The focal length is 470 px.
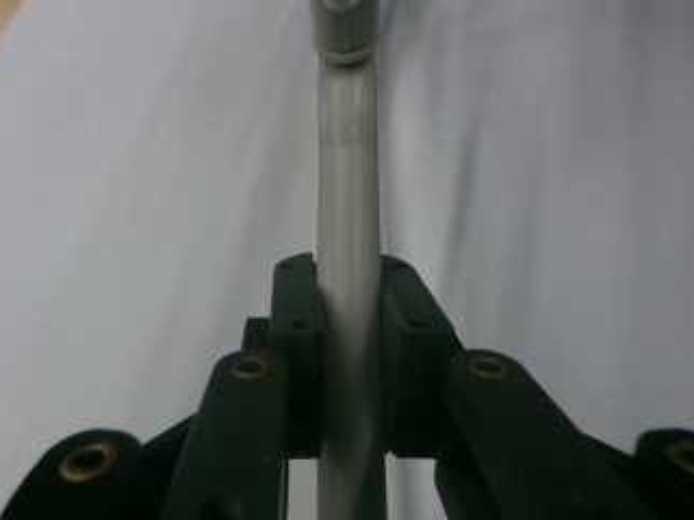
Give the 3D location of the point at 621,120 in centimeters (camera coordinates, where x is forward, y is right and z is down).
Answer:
(22.0, 12.0, -6.2)

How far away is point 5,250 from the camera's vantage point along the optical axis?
0.269m

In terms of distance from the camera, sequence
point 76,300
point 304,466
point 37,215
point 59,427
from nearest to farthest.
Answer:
1. point 304,466
2. point 59,427
3. point 76,300
4. point 37,215

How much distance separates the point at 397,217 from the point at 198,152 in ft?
0.415

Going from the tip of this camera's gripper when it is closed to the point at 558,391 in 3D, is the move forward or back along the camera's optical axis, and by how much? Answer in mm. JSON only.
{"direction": "forward", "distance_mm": 65}

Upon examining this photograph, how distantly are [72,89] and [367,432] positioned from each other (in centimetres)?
34.6

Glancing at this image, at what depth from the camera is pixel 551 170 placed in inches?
8.51

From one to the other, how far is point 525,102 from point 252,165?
0.461 ft

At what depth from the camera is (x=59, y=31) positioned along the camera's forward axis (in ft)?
1.172

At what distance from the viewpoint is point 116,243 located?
0.252m

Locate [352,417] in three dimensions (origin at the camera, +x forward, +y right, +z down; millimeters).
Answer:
(87, 1, 29)

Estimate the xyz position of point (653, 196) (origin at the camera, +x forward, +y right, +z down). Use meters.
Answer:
(0.202, 0.123, -0.026)

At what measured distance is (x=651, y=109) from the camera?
0.218 metres

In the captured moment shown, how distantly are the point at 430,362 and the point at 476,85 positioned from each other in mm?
202

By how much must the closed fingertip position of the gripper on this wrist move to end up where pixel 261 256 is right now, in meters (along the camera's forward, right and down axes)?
(0.115, -0.041, -0.009)

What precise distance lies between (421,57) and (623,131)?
0.105m

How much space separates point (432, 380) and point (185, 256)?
187mm

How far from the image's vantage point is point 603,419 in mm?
172

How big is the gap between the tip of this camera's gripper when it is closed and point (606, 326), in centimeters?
12.3

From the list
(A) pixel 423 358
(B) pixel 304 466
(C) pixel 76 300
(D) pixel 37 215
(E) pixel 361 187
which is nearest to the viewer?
(A) pixel 423 358

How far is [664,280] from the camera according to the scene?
0.617 ft

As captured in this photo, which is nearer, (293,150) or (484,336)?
(484,336)

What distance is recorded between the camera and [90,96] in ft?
1.028

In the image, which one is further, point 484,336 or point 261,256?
point 261,256

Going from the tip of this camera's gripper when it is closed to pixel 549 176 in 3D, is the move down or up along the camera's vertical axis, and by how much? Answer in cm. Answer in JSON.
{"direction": "up", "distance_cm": 4.4}

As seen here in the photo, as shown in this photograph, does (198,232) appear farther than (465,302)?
Yes

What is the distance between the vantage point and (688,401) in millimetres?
170
